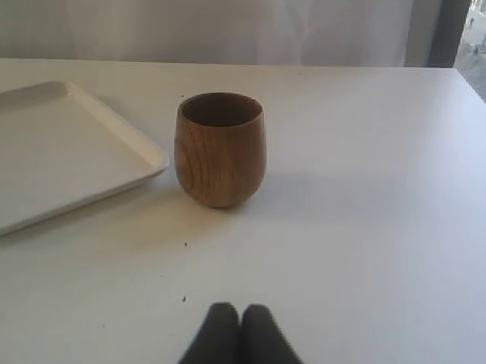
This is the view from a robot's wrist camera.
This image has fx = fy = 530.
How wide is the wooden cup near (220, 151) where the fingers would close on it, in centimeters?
My estimate is 8 cm.

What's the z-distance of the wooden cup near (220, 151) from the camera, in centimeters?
Its depth is about 42 cm.

